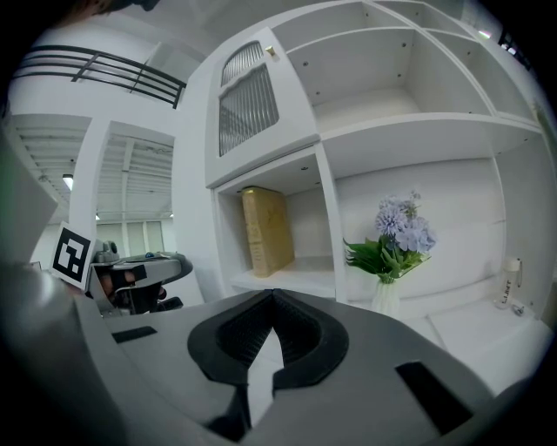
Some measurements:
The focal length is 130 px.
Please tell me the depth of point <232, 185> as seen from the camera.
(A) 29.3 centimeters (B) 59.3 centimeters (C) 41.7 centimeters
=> (A) 29.3 centimeters
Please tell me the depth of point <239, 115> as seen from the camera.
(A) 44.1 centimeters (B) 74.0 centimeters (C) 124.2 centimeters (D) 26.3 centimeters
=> (D) 26.3 centimeters
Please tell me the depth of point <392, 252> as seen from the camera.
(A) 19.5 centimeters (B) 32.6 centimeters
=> (A) 19.5 centimeters
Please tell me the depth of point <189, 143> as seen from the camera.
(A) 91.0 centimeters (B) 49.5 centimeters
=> (A) 91.0 centimeters
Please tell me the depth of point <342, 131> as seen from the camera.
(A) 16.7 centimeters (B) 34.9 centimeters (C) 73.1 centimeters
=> (A) 16.7 centimeters
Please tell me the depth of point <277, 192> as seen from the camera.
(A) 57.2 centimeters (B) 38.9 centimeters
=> (B) 38.9 centimeters
